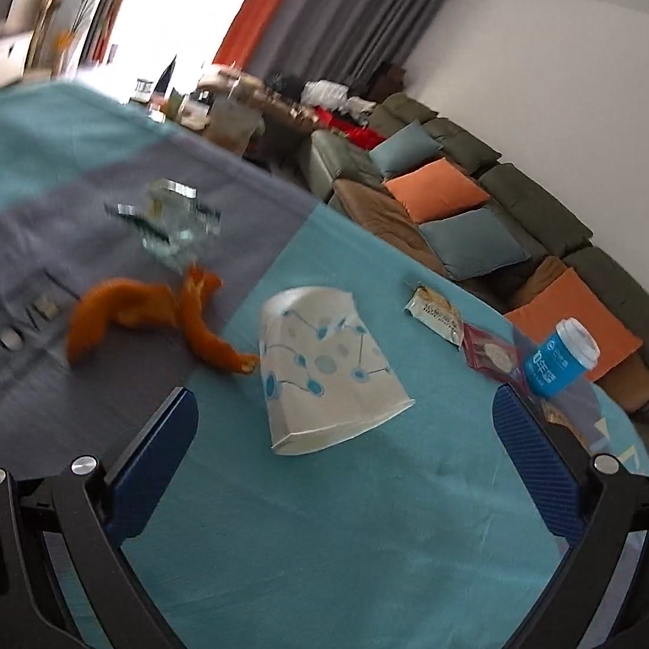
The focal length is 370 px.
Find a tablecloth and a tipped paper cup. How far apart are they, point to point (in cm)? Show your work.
Tablecloth: pixel (400, 530), depth ≈ 14.1 cm
Tipped paper cup: pixel (326, 367), depth ≈ 16.2 cm
Gap across the image ≈ 8.4 cm
Depth gap = 16.2 − 14.1 = 2.1 cm
Total distance = √(gap across the image² + depth gap²) = √(8.4² + 2.1²) = 8.7 cm
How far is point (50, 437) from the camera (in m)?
0.093
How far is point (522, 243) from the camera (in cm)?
140.6
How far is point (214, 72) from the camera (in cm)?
219.6
